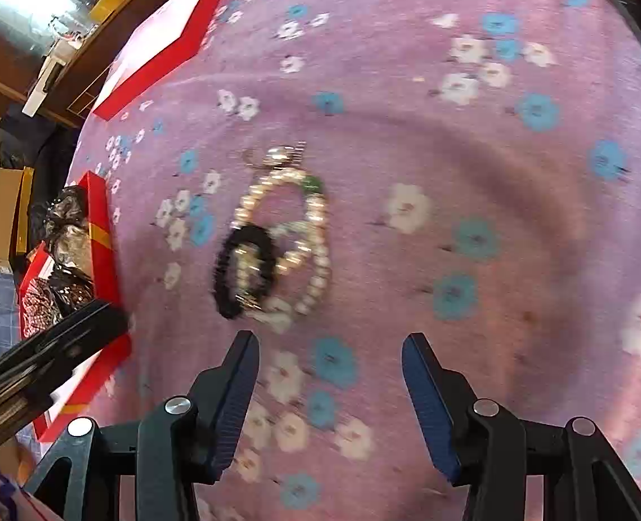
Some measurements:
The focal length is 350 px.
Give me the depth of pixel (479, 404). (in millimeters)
The depth is 75 mm.
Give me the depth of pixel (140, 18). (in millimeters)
The depth is 635 mm.
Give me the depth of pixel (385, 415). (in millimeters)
The depth is 150 mm.
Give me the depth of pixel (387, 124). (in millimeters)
The depth is 191 mm.
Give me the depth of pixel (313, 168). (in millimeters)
The depth is 210 mm.
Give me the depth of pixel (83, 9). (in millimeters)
The depth is 586 mm.
